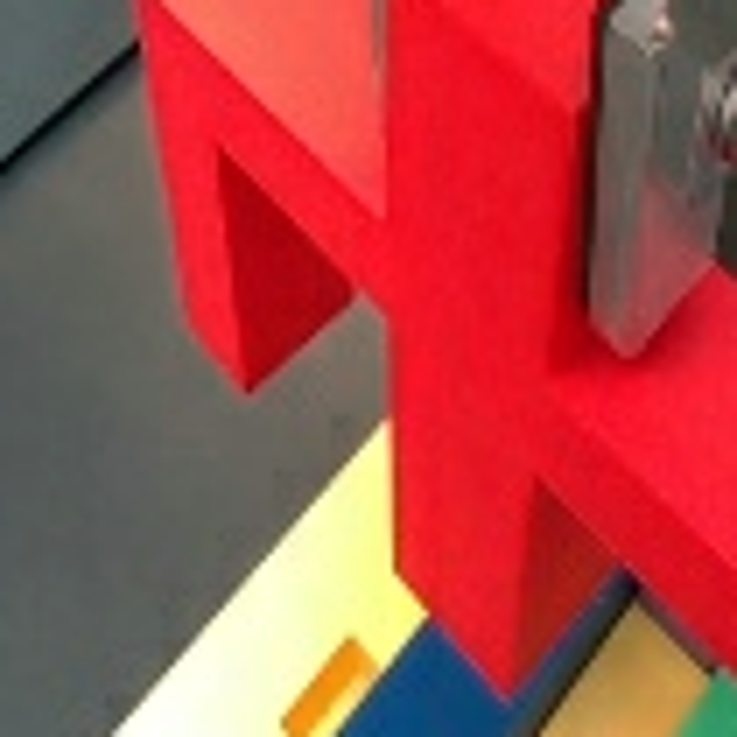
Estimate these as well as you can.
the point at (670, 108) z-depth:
0.114 meters
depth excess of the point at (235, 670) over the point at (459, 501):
0.182 meters
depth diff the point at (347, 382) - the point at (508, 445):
0.309 meters
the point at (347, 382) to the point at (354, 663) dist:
0.118 meters
